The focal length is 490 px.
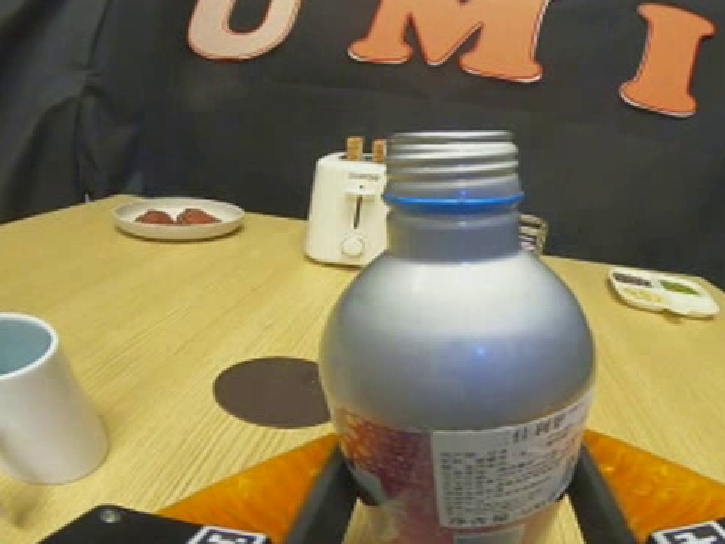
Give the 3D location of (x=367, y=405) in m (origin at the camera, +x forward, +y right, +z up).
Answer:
(0.104, 0.000, -0.034)

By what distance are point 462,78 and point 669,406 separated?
2.424 ft

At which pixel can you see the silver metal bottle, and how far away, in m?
[456,365], 0.094 m

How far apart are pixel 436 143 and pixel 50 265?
0.62m

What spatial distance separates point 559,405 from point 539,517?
0.173ft

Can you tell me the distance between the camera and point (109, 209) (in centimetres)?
88.7

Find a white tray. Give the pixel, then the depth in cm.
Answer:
(663, 290), 64.3 cm

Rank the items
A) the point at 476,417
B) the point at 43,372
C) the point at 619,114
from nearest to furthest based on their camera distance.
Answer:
the point at 476,417
the point at 43,372
the point at 619,114

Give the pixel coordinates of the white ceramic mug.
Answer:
(12, 411)

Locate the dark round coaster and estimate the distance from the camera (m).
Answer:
[267,390], 0.365 m

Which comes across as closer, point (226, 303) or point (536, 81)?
point (226, 303)

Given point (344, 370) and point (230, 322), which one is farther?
point (230, 322)

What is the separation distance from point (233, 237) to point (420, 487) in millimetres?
728

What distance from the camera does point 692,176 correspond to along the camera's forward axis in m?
0.75

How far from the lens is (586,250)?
0.85 m

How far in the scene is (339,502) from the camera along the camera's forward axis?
4.80 inches

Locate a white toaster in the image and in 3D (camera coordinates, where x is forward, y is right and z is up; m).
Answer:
(347,211), at (0.658, -0.022, 0.094)

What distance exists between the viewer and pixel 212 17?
91.6 cm

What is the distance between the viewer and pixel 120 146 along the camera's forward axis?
102.8cm

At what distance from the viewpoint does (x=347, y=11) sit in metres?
0.84

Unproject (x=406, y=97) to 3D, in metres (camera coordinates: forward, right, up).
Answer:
(0.868, 0.074, 0.377)

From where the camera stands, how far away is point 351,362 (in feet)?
0.35

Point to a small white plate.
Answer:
(177, 217)
